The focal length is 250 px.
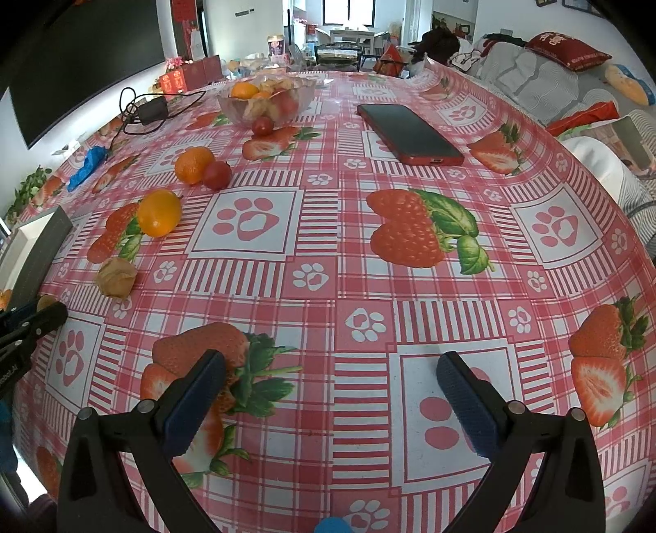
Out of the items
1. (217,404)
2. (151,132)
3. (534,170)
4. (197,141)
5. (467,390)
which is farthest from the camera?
(151,132)

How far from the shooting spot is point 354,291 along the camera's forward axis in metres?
0.13

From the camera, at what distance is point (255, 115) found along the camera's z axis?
0.767ft

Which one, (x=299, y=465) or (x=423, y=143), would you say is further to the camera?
(x=423, y=143)

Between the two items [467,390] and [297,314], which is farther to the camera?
[297,314]

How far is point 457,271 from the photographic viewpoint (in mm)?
142

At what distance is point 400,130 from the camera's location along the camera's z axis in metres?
0.24

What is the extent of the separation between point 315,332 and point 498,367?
0.327ft

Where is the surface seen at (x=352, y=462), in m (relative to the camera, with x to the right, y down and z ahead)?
(0.009, 0.078, 0.087)

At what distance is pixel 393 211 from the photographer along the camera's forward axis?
170mm

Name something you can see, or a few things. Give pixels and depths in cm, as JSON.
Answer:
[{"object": "red-cased phone", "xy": [409, 132], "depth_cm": 23.3}, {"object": "cherry tomato", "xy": [262, 125], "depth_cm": 23.2}]

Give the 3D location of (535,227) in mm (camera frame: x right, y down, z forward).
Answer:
(173, -44, 160)

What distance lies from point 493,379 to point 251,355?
124 millimetres

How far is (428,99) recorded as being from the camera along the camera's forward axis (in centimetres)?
34.4

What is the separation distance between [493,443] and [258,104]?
0.33 m

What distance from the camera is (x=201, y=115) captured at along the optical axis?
320 millimetres

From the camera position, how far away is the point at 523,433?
1.84 inches
